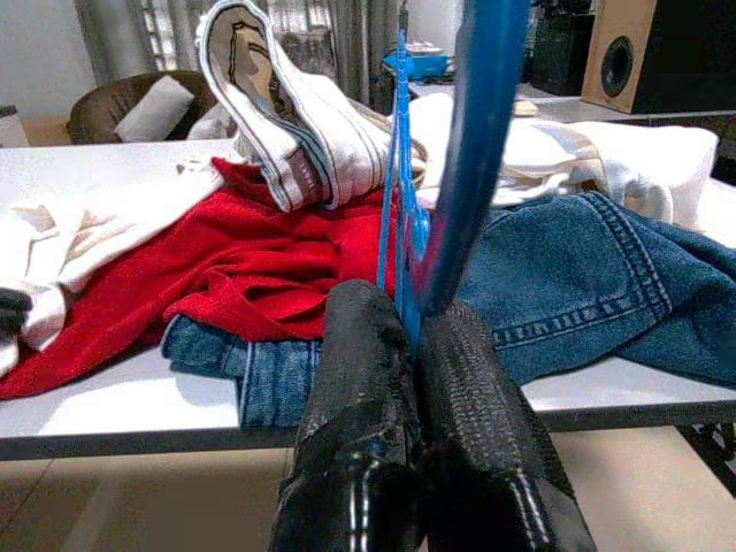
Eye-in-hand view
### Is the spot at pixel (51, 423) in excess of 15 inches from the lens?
No.

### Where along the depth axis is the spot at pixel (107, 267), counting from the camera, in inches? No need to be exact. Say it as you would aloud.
Eleven inches.

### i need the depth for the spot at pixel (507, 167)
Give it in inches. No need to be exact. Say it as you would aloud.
Twelve inches.

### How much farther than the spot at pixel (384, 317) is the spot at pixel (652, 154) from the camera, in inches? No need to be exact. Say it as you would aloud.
Ten inches.

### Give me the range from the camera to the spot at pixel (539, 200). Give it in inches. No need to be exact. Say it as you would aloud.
Eleven inches.

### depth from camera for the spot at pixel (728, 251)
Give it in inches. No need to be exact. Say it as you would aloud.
Eleven inches.

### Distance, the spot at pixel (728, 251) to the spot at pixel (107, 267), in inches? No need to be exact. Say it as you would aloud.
Fifteen inches.

